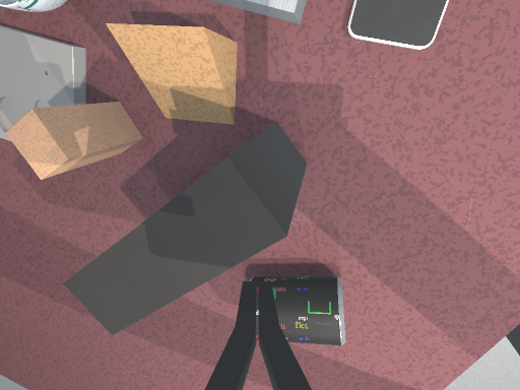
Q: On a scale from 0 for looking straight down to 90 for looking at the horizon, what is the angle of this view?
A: 24°.
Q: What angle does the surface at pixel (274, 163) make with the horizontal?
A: 90°.
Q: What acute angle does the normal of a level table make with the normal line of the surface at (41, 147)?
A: 0°.
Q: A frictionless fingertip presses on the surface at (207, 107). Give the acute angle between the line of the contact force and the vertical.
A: 46°.
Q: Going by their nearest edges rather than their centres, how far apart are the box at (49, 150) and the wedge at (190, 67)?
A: 0.041 m.
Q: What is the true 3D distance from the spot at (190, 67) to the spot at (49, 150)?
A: 0.142 m.
